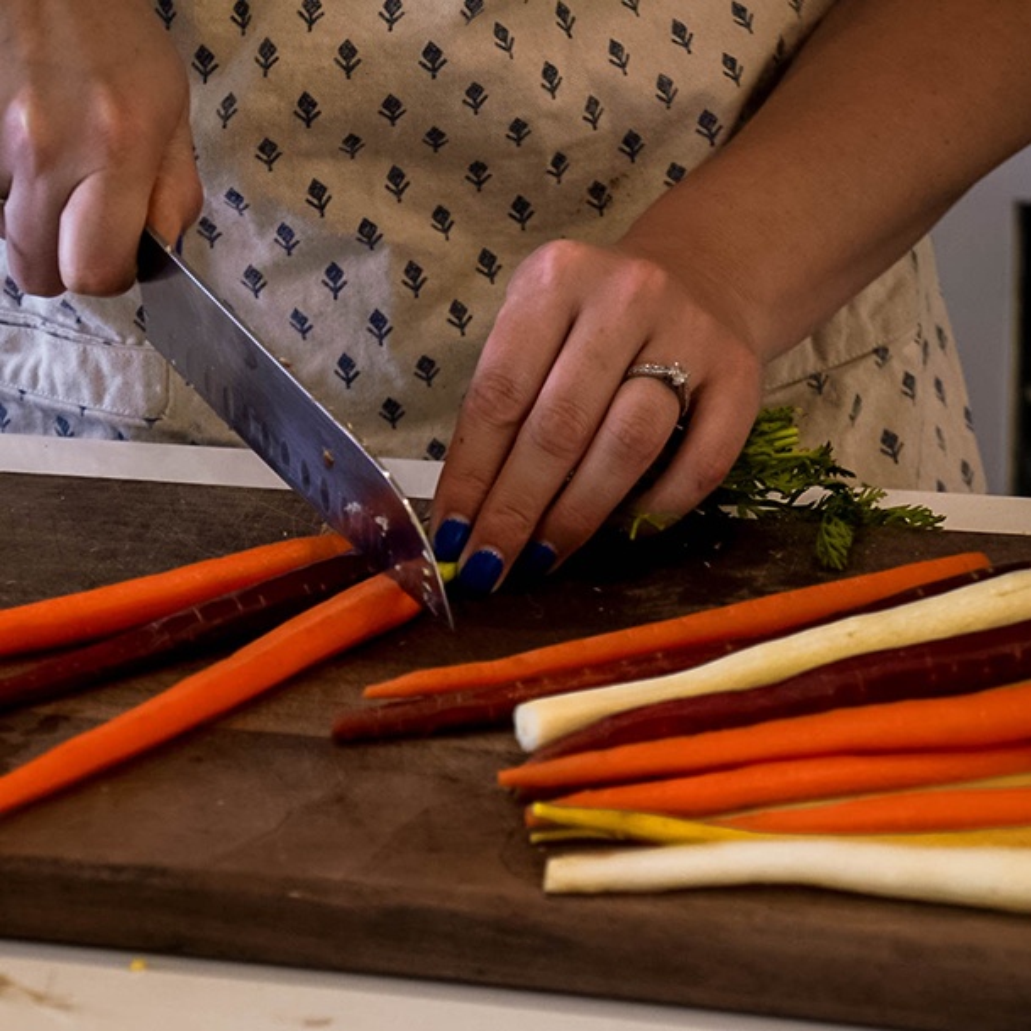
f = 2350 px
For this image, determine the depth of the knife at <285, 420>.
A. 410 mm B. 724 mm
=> B
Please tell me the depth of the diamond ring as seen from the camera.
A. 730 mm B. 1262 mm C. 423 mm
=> A
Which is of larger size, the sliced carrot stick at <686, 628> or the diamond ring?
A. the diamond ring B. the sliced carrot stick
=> B
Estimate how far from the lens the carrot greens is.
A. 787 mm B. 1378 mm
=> A
